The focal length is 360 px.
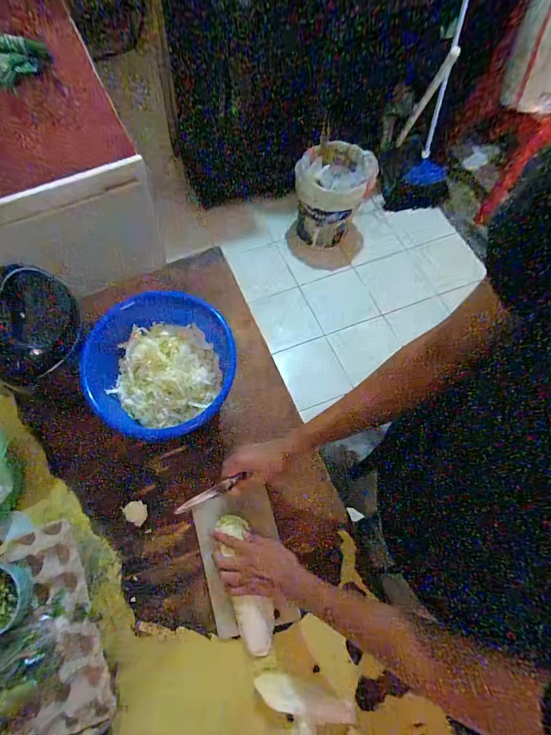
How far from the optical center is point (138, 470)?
0.652 metres

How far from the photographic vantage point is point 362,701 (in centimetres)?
52.2

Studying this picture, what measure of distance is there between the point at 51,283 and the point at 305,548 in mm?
642

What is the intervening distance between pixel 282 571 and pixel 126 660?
30.3 centimetres

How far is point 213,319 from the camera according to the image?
2.329 ft

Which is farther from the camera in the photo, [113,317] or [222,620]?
[113,317]

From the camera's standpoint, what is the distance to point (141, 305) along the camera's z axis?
0.677 meters

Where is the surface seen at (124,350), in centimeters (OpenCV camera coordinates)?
(-30.0, -2.5, 68.0)

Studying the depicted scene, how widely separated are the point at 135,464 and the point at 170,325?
28.0 centimetres

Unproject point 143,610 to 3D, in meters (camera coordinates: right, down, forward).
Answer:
(-0.237, 0.438, 0.556)

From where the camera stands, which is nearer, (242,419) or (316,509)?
(316,509)

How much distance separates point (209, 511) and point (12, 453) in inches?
14.41

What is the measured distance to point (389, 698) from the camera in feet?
1.720

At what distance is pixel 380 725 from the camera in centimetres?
50.9

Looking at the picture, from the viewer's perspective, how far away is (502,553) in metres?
0.528

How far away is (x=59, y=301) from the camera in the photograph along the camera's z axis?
612 mm

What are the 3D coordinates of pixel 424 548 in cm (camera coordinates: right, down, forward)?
(23.7, 30.0, 57.7)

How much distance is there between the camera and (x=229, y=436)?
2.270ft

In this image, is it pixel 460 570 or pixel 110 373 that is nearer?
pixel 460 570

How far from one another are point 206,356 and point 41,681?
58.3 centimetres

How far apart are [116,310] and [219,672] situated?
0.664 meters
